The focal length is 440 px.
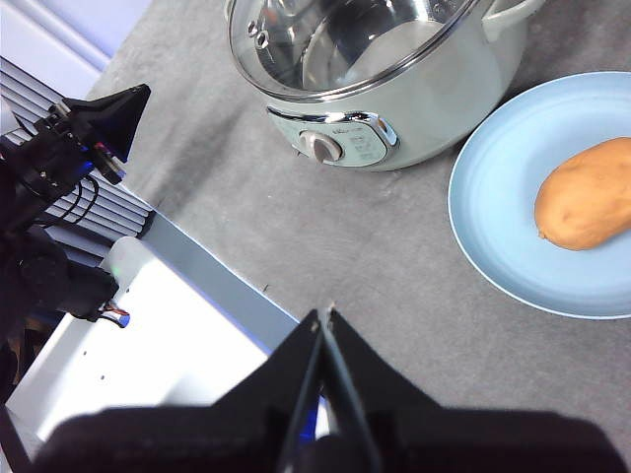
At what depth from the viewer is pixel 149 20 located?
757mm

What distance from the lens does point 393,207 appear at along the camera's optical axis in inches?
16.90

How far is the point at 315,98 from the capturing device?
0.340 meters

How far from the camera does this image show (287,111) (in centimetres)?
36.9

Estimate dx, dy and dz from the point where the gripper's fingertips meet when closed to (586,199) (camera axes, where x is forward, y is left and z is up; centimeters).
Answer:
(16.7, -17.7, 5.0)

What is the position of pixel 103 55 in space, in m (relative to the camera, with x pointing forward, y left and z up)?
(1.349, 0.665, 0.543)

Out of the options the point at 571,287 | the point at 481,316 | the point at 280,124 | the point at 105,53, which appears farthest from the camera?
the point at 105,53

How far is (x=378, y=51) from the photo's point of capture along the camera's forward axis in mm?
486

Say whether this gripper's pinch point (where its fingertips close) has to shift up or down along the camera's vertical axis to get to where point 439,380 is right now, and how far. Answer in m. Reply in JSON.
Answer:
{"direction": "down", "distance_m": 0.091}

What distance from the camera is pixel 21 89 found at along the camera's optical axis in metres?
1.240

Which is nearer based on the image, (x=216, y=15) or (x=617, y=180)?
(x=617, y=180)

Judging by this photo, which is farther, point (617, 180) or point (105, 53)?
point (105, 53)

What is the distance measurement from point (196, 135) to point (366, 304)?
1.134 ft

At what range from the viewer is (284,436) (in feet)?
0.234

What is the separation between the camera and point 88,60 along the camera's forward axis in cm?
132.6

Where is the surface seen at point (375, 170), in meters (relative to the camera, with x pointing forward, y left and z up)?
(0.452, -0.053, 0.065)

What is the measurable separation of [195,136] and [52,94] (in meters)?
0.978

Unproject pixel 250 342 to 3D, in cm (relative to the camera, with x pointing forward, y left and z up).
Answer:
(46.2, 7.5, -11.2)

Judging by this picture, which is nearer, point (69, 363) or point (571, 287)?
point (571, 287)

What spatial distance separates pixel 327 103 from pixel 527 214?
0.610ft

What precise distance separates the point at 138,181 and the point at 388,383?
0.608m

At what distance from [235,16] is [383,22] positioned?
6.53 inches

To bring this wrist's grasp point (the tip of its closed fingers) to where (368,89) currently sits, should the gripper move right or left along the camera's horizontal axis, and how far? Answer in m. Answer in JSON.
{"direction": "right", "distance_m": 0.033}

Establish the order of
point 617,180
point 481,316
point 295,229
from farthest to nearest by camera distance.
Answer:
point 295,229 → point 481,316 → point 617,180

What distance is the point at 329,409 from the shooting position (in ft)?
0.365

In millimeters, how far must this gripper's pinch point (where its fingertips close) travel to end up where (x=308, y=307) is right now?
305
